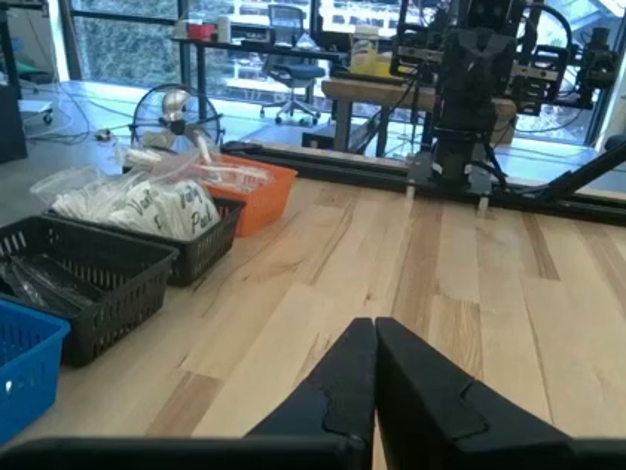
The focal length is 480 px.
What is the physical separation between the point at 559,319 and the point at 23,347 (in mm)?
428

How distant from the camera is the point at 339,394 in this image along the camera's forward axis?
0.219 feet

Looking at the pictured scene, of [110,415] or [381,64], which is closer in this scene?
[110,415]

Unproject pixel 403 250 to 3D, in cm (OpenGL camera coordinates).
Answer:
(10.5, -1.8, -55.1)

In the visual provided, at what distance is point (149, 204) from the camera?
44.3cm

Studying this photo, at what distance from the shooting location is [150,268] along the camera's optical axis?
366 mm

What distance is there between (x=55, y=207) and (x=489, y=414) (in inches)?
18.28

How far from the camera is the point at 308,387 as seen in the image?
0.070 m

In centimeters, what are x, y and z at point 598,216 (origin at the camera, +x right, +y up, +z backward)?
(41.2, 2.7, -67.3)

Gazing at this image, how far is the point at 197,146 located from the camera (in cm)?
66.2

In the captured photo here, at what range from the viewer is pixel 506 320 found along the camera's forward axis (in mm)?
424

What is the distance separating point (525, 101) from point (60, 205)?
48.7cm

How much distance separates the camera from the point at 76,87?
4948 millimetres

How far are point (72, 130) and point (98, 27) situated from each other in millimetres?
1307

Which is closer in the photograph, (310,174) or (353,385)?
(353,385)

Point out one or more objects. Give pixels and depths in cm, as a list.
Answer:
- bins [82, 271]: 43.6 cm

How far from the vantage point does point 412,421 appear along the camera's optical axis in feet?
0.234

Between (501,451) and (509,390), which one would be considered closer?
(501,451)
